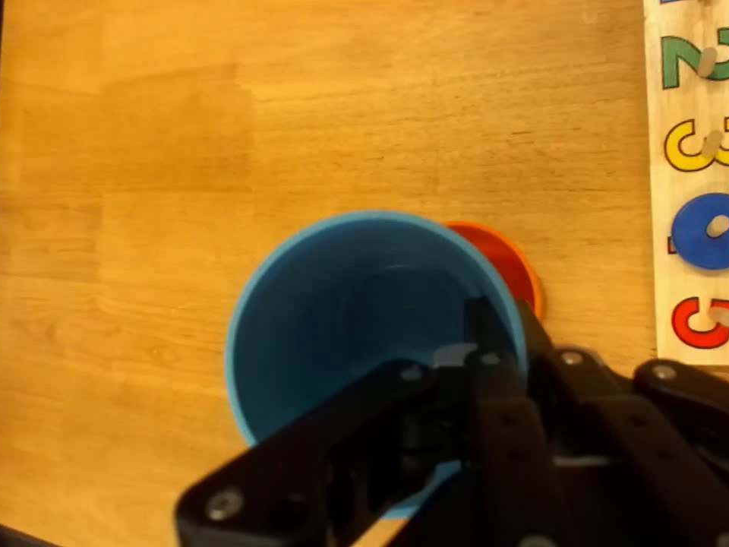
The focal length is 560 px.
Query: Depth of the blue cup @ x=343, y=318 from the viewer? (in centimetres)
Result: about 20.8 centimeters
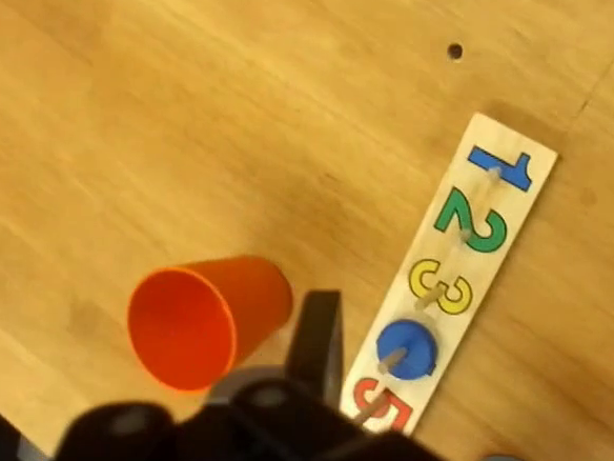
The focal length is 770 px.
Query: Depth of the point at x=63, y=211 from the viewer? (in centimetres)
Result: about 60.1 centimeters
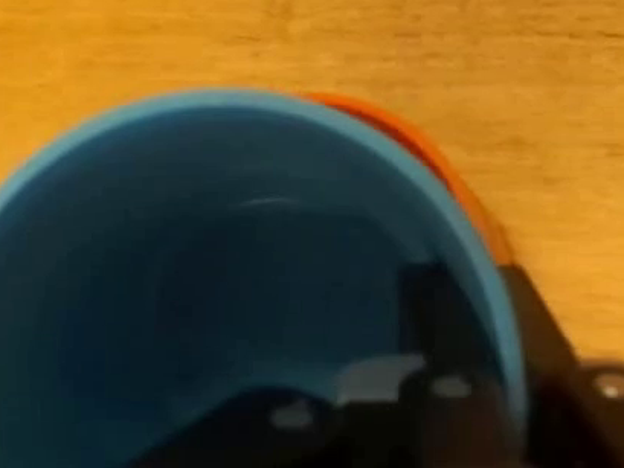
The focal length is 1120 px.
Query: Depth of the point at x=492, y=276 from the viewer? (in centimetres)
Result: about 14.1 centimeters
